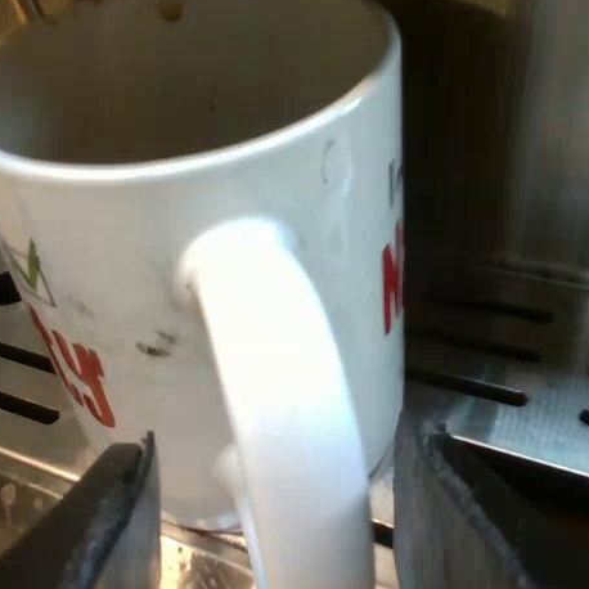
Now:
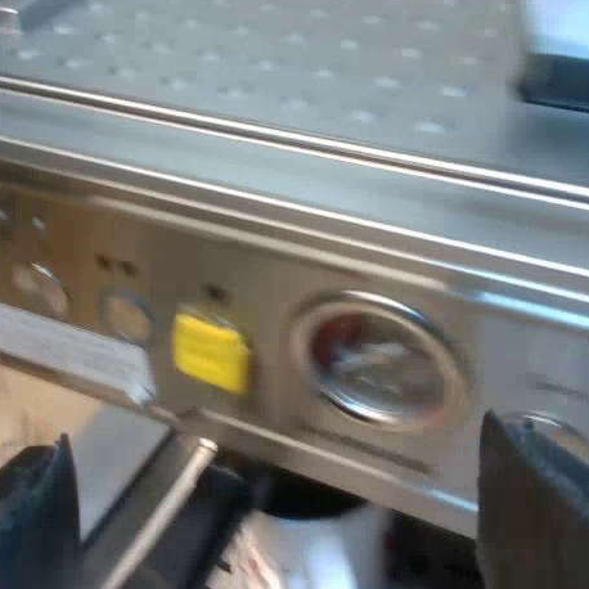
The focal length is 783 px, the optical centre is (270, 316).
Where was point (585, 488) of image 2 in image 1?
on the gripper
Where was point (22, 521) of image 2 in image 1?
on the gripper
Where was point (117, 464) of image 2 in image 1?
out of view
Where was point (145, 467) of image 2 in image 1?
out of view
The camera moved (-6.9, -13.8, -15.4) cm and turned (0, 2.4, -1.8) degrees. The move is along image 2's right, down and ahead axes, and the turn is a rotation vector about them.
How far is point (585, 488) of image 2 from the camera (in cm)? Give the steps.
In image 1: it moves with the camera, so can't triangulate
Depth ≈ 8.9 cm
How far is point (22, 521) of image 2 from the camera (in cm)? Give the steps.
In image 1: it moves with the camera, so can't triangulate
Depth ≈ 9.0 cm
